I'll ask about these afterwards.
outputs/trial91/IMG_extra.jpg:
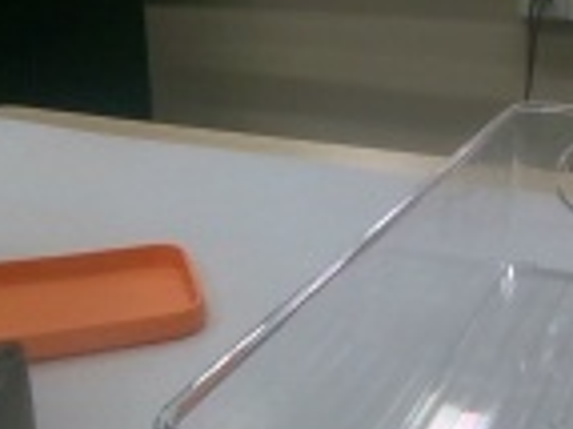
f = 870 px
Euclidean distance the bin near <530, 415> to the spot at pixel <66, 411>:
16 cm
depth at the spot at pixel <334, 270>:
21 cm
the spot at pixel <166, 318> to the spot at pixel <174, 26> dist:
164 cm
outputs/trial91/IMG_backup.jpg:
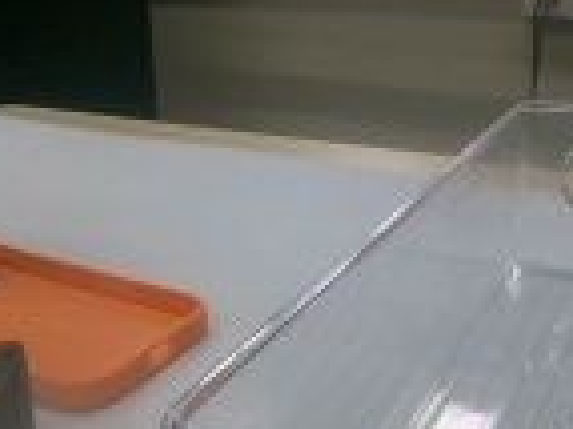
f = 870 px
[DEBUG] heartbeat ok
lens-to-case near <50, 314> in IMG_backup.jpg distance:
37 cm
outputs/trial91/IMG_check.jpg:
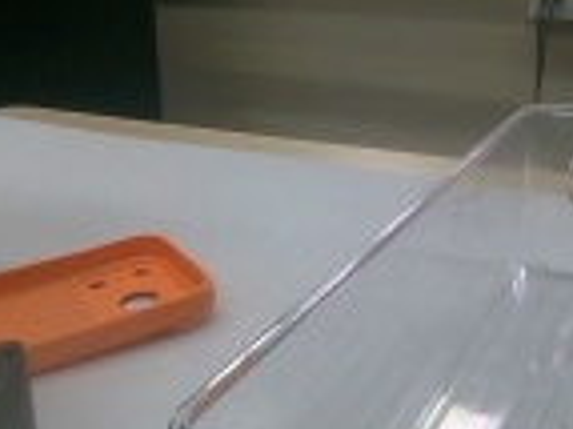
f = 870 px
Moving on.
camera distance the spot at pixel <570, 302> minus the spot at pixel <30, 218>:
-14 cm
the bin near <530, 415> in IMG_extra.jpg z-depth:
27 cm
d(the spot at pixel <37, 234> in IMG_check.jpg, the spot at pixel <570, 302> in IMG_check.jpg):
27 cm
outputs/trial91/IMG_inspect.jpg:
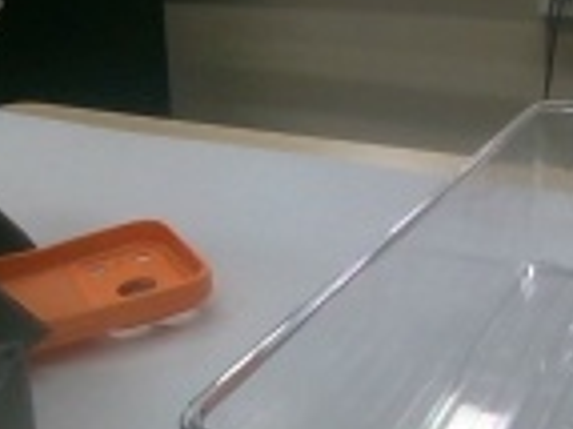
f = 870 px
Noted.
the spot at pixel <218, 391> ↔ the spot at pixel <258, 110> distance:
175 cm
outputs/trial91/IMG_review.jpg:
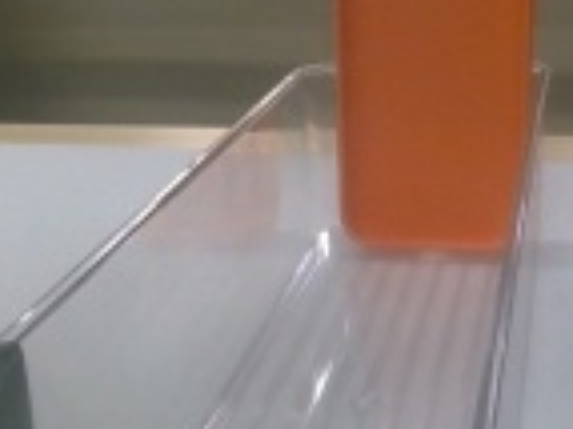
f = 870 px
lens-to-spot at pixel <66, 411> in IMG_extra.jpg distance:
30 cm
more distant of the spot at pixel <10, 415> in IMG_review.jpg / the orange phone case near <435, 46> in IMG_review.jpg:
The orange phone case near <435, 46> in IMG_review.jpg
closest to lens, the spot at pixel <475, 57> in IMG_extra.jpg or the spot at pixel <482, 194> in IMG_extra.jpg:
The spot at pixel <482, 194> in IMG_extra.jpg
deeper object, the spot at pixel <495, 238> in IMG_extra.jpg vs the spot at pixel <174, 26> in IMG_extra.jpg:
The spot at pixel <174, 26> in IMG_extra.jpg
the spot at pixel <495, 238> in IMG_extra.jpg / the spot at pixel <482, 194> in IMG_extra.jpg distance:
4 cm
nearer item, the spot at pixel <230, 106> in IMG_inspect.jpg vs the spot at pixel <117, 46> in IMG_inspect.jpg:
The spot at pixel <117, 46> in IMG_inspect.jpg
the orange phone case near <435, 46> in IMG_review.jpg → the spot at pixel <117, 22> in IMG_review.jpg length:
147 cm
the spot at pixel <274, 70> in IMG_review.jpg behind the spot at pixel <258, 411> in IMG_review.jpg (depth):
140 cm
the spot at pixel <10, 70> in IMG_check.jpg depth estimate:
161 cm
